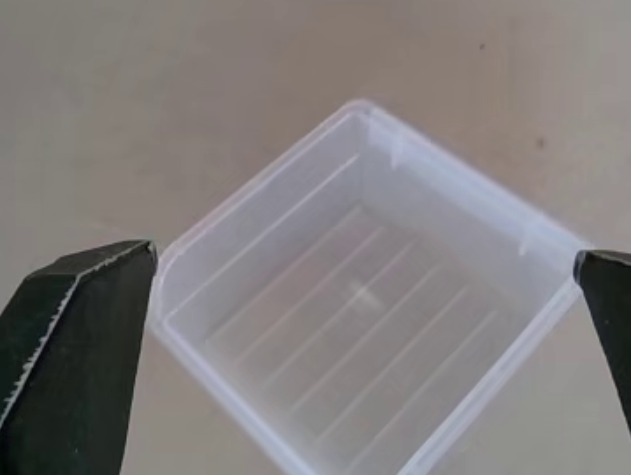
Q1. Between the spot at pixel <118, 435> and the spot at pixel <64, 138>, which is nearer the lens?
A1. the spot at pixel <118, 435>

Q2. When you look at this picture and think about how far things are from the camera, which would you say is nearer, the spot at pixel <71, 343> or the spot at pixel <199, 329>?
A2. the spot at pixel <71, 343>

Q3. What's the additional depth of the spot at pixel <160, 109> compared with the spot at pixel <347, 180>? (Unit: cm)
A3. 4.1 cm

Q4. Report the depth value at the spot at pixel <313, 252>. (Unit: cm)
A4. 27.1 cm

